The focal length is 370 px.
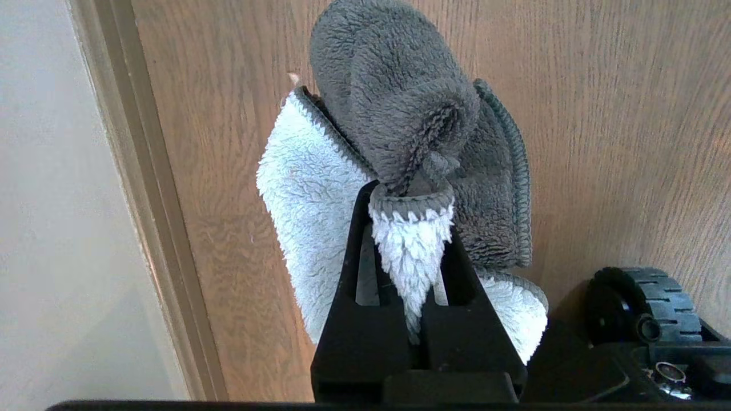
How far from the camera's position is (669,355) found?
1.117ft

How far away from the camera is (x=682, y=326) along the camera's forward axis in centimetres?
37.2

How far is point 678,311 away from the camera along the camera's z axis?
38.2 cm

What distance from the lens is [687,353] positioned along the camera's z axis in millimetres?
340

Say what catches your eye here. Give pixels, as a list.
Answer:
- floor (599, 115)
- cloth (399, 143)
- skirting board (149, 199)
